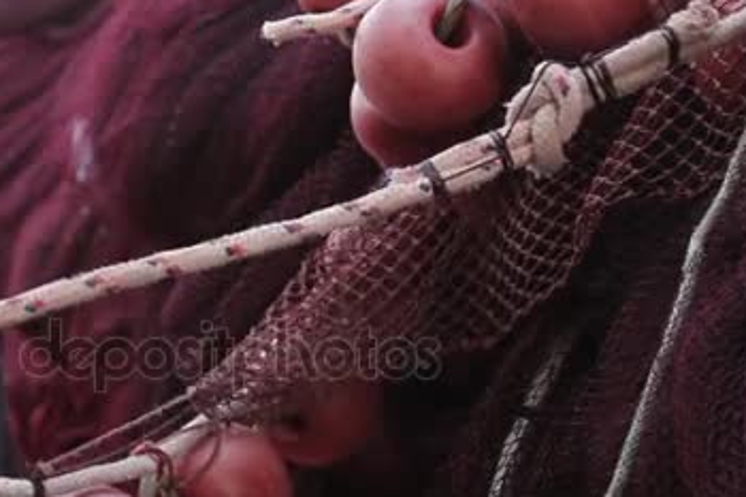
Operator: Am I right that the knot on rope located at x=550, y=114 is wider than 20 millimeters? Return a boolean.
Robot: True
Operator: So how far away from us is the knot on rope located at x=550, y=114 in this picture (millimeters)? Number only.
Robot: 1691
